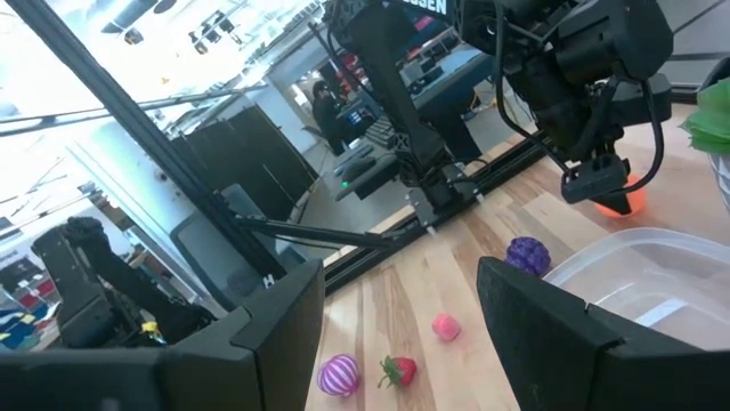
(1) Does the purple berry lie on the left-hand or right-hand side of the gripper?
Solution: right
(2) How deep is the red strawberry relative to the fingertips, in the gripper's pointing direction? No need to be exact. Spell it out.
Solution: twenty-four centimetres
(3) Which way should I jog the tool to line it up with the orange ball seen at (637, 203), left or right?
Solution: right
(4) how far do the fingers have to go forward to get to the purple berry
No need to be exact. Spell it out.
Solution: twenty-nine centimetres
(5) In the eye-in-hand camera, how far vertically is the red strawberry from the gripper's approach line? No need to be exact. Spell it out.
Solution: twenty-seven centimetres down
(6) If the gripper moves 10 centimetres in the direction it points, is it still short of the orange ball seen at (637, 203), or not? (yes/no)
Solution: yes
